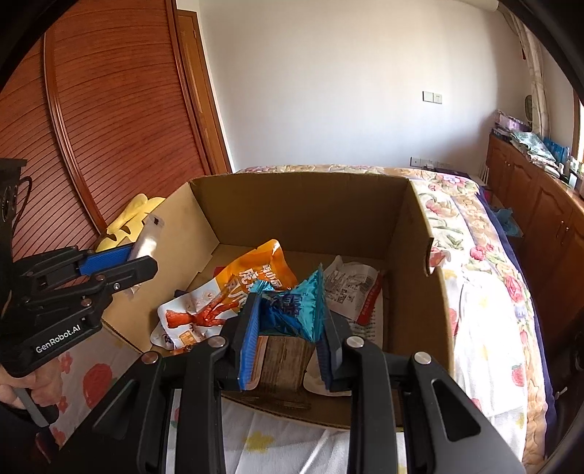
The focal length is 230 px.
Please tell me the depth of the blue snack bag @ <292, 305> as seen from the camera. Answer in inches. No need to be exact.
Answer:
4 in
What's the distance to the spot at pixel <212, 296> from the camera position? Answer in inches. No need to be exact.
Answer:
8 in
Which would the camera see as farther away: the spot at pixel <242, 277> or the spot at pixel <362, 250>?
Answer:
the spot at pixel <362, 250>
